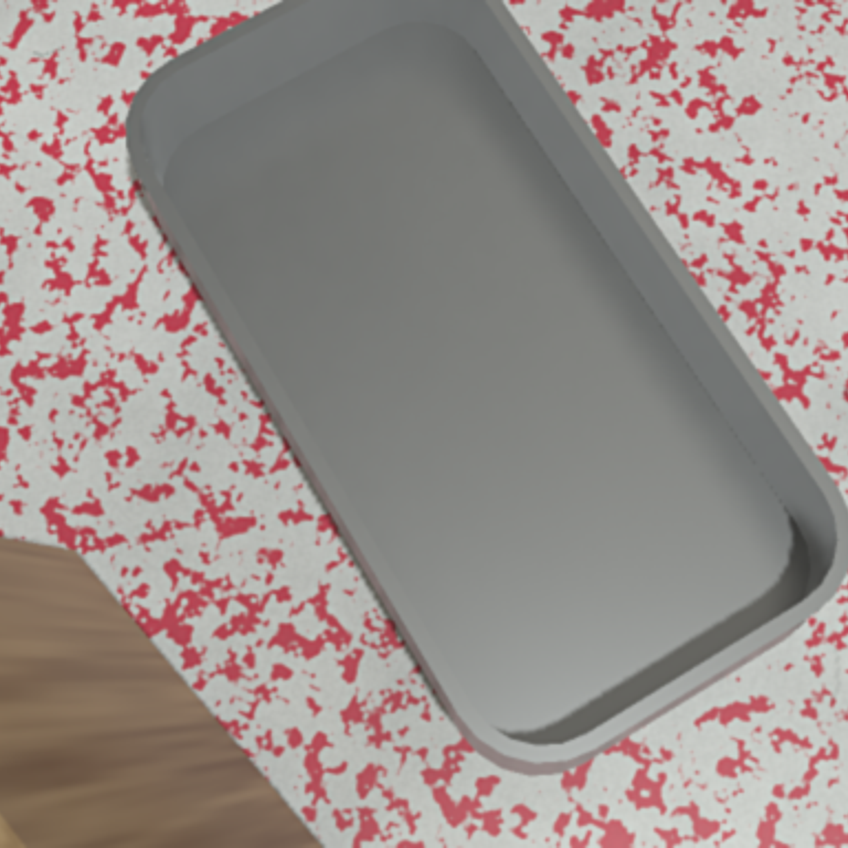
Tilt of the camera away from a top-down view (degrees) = 17
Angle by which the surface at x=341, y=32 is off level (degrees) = 90
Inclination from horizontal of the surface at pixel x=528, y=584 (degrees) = 0
